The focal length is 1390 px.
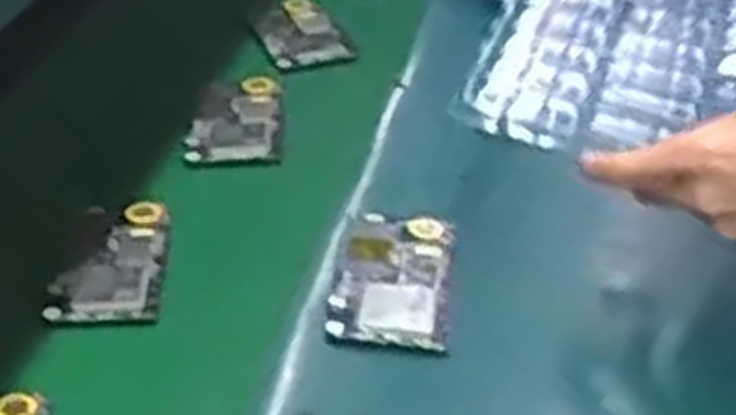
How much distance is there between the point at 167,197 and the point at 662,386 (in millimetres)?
337

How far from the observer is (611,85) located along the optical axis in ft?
2.81

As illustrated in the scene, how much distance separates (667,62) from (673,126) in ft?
0.32

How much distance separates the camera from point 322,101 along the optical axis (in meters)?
0.99

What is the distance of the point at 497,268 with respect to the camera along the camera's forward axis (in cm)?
87.0

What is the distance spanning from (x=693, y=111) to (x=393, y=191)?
18.3 centimetres

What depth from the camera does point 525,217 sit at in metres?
0.87

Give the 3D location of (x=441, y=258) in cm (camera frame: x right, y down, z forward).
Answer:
(4.2, 2.9, 82.0)

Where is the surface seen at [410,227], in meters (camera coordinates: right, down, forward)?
(0.025, 0.011, 0.845)

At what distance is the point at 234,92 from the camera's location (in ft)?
3.31

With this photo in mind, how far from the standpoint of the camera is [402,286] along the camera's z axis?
785mm

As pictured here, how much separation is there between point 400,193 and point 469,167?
45 millimetres

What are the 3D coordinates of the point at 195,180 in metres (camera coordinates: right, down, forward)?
(-0.116, -0.018, 0.927)

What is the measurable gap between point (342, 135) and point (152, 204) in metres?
0.14

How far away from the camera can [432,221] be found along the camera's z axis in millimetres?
847

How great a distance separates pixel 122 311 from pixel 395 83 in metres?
0.32

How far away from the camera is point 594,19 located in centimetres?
94.3

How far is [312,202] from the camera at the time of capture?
0.92 m
